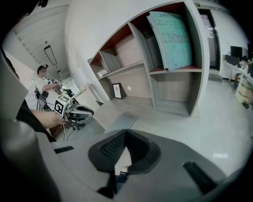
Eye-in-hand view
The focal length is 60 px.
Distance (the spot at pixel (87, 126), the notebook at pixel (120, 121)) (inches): 50.6
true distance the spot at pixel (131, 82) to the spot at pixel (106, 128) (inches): 18.9
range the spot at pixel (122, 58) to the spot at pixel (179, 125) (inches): 24.8
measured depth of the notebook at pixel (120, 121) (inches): 18.0
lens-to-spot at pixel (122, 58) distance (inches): 17.6
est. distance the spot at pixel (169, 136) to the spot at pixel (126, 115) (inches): 13.2
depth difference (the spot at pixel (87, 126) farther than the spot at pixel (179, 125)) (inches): 38.6
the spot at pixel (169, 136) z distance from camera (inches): 9.7
